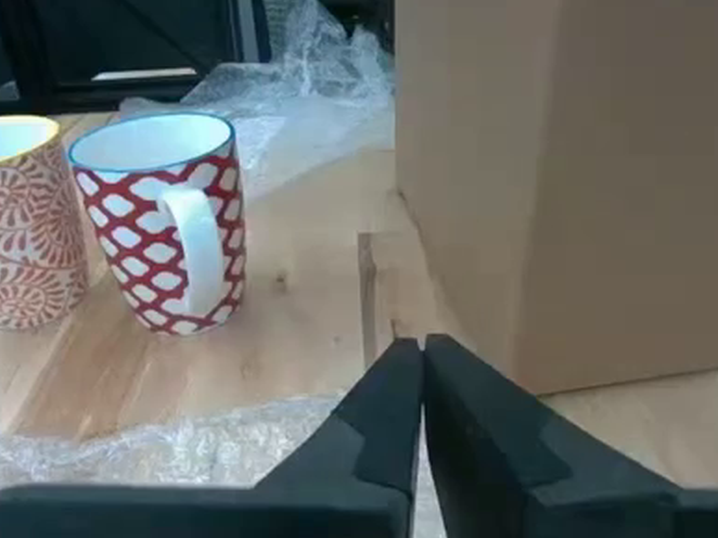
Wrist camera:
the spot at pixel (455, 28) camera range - 27 centimetres
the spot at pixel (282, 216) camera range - 46 centimetres
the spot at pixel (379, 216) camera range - 46 centimetres
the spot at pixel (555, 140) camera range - 20 centimetres
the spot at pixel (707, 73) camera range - 19 centimetres
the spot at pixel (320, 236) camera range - 43 centimetres
